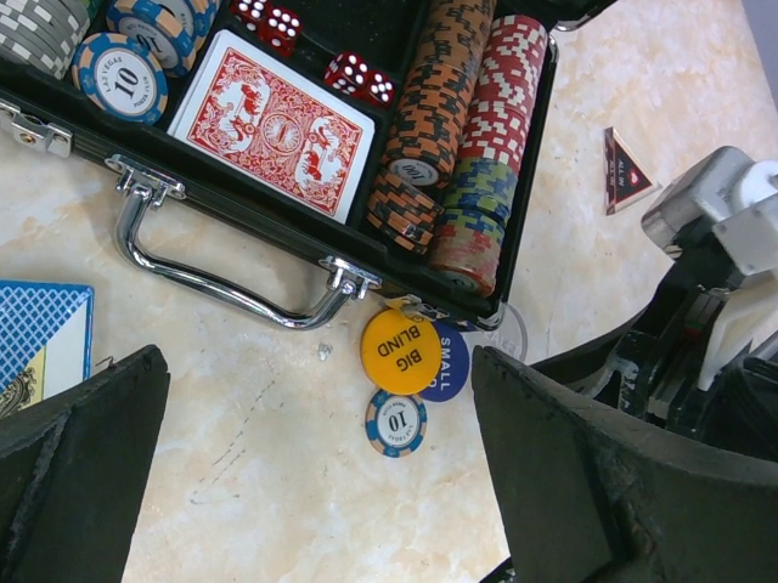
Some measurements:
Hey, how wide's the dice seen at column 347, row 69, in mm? It's about 21 mm across.
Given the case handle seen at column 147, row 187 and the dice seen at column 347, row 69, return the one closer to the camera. The case handle is nearer the lens.
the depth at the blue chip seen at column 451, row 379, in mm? 311 mm from the camera.
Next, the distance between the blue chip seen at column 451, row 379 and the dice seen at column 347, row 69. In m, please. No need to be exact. My estimate is 0.18 m.
